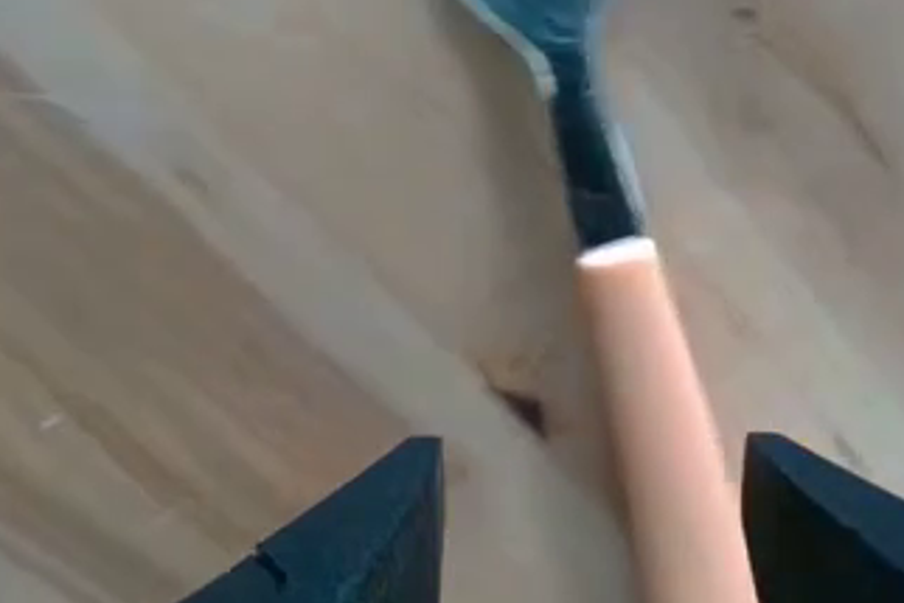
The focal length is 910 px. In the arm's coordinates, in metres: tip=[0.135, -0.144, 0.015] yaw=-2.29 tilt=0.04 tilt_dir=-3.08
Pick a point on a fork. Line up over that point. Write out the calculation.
Fork: at (619, 315)
Going straight down, the gripper lands at: (583, 368)
Offset right in the picture ≈ 0.005 m
Offset up in the picture ≈ 0.010 m
Picture right, in the arm's axes = (cos(yaw), sin(yaw)) = (cos(-2.29), sin(-2.29)) = (-0.659, -0.752)
Picture up, in the arm's axes = (-sin(yaw), cos(yaw)) = (0.752, -0.659)
Move = offset right × picture right + offset up × picture up = 0.005 × (-0.659, -0.752) + 0.010 × (0.752, -0.659) = (0.004, -0.010) m
New position = tip + move = (0.135, -0.144) + (0.004, -0.010) = (0.139, -0.154) m
Length of the move = √(0.004² + (-0.010)²) = 0.011 m
Lined up already (within 0.02 m)? 0.011 < 0.02, so yes
